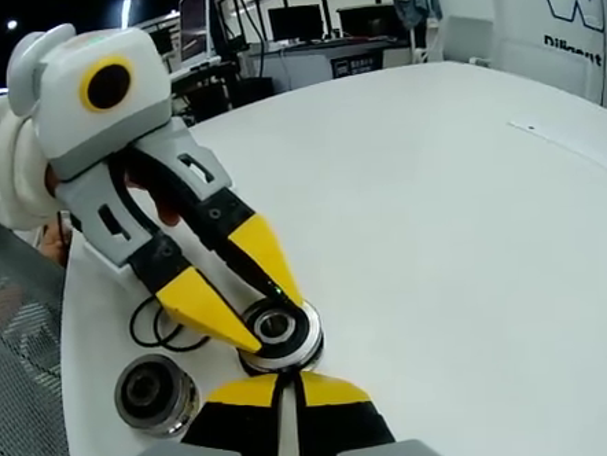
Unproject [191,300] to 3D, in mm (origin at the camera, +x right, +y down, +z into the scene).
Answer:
(-46, 30, 112)

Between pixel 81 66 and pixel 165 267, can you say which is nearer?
pixel 81 66

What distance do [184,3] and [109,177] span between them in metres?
0.792

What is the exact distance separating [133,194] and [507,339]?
0.403 m

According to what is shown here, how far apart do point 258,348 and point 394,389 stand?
0.065 meters

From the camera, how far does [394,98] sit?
0.467 m

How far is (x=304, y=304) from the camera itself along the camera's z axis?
0.136 meters

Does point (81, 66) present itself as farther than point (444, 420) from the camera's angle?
No

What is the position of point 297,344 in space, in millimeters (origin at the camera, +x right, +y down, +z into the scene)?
(-2, 50, 120)

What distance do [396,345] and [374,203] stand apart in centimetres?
12.2

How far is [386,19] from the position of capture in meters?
1.934

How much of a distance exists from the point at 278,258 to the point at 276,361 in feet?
0.156

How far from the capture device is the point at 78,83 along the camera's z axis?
75 mm

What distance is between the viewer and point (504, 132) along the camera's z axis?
31.3cm

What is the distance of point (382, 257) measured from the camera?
7.08 inches

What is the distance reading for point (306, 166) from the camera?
294mm

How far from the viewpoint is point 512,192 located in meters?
0.210

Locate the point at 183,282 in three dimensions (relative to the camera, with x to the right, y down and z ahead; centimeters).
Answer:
(-5.0, 2.3, 11.4)

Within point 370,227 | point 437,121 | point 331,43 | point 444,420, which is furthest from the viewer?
point 331,43

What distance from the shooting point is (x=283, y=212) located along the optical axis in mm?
237

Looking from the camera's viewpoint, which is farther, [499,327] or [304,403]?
[499,327]

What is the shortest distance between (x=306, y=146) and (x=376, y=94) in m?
0.262

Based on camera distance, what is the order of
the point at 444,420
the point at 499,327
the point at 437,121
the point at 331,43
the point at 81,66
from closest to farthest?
the point at 81,66 < the point at 444,420 < the point at 499,327 < the point at 437,121 < the point at 331,43
